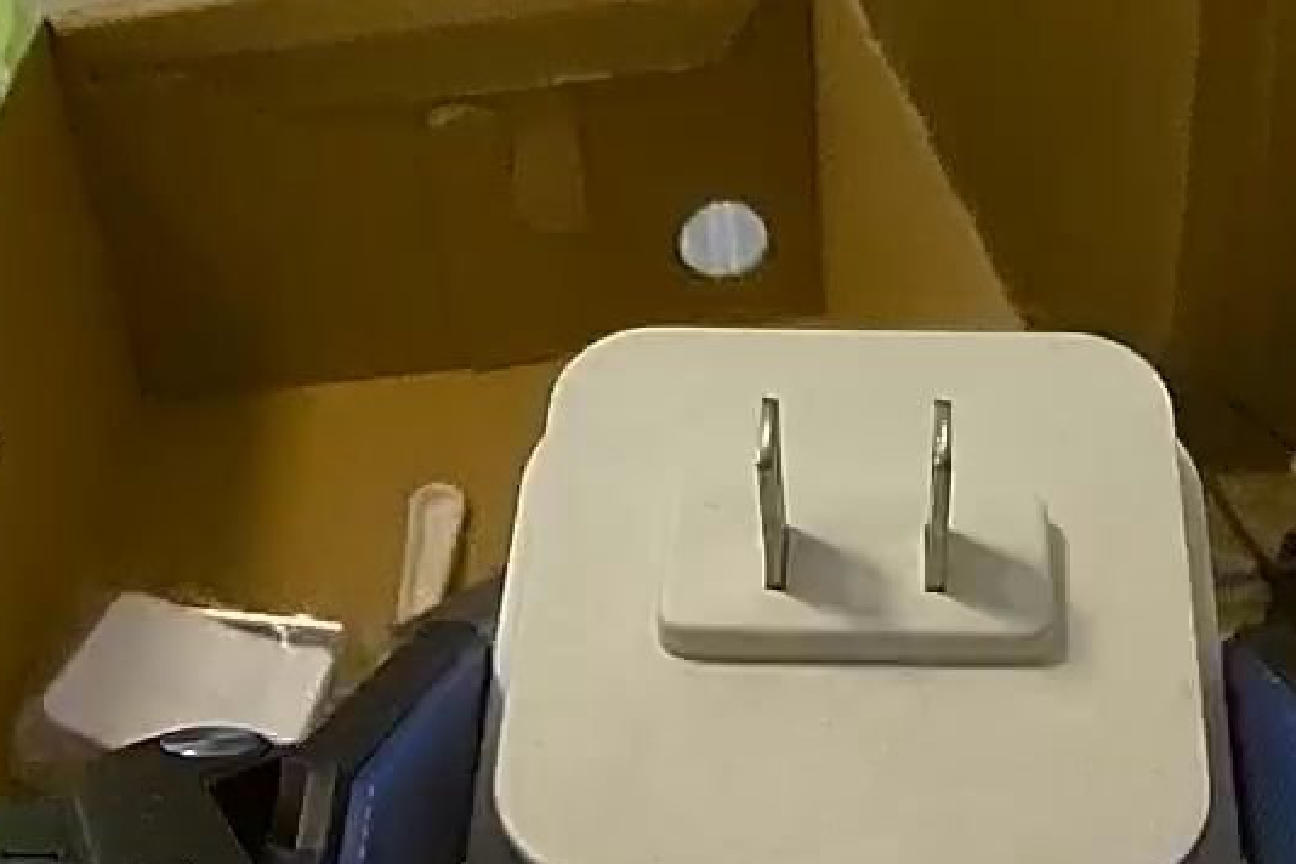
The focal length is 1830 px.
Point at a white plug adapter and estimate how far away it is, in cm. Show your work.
Location: (853, 683)
Edges: (493, 697), (1224, 697)
Size in pixels = 1224 - 493 = 731 px
Actual size ≈ 5.1 cm
Depth = focal length * actual size / size in pixels = 1830 * 5.1 / 731 = 12.8 cm
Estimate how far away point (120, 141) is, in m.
0.469
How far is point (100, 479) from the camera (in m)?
0.448
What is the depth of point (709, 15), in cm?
48.5
